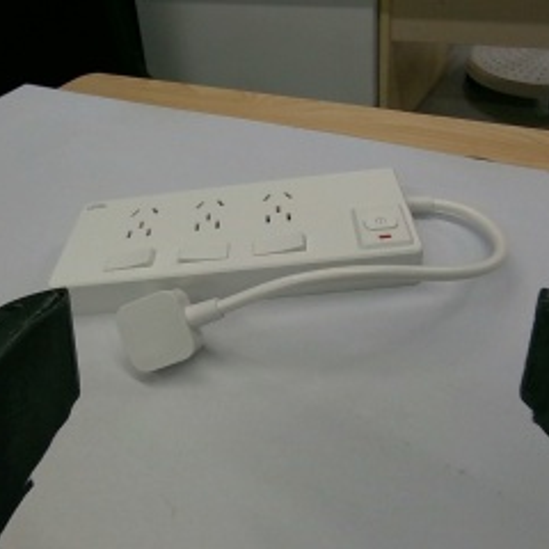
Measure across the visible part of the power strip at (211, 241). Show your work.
Actual size ≈ 21.1 cm
Opposite edges: (57, 263), (408, 213)
Size in the image = √((408 - 57)² + (263 - 213)²) = 355 px
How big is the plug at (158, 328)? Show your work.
Actual size ≈ 3.6 cm
Opposite edges: (147, 295), (170, 364)
Size in the image = √((170 - 147)² + (364 - 295)²) = 73 px
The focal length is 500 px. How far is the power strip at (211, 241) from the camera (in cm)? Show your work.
Distance from the camera = focal length · actual size / size in the image = 500 · 21.1 / 355 = 29.7 cm
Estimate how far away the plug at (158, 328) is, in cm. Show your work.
Distance from the camera = focal length · actual size / size in the image = 500 · 3.6 / 73 = 24.7 cm
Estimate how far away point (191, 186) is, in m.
0.39
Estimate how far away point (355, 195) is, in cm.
30.8
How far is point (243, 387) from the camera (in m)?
0.24
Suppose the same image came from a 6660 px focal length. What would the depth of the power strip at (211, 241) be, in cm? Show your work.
Distance from the camera = focal length · actual size / size in the image = 6660 · 21.1 / 355 = 395.8 cm
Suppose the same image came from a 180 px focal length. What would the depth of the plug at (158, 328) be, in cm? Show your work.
Distance from the camera = focal length · actual size / size in the image = 180 · 3.6 / 73 = 8.9 cm
